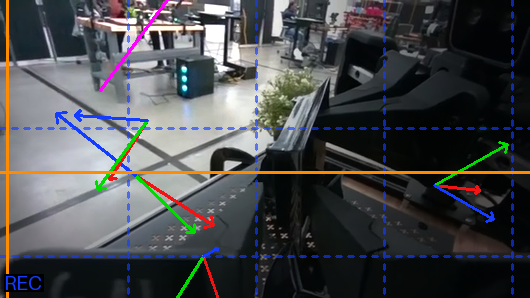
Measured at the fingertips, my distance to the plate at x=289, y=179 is 1.3 cm.
